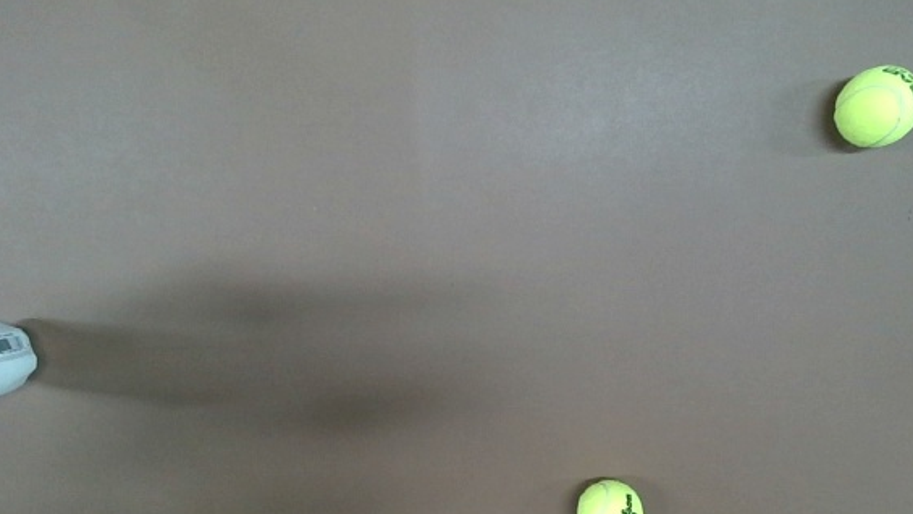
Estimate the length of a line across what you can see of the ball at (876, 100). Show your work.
Actual size ≈ 6.4 cm
Edge pixels: (863, 73), (896, 140)
Size in the image = √((896 - 863)² + (140 - 73)²) = 75 px
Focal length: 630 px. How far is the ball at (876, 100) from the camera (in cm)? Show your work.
Depth = focal length · actual size / size in the image = 630 · 6.4 / 75 = 53.8 cm
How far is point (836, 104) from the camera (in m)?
0.576
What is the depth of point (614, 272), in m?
0.625
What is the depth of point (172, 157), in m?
0.607
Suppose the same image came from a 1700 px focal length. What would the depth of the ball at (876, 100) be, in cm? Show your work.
Depth = focal length · actual size / size in the image = 1700 · 6.4 / 75 = 145.1 cm
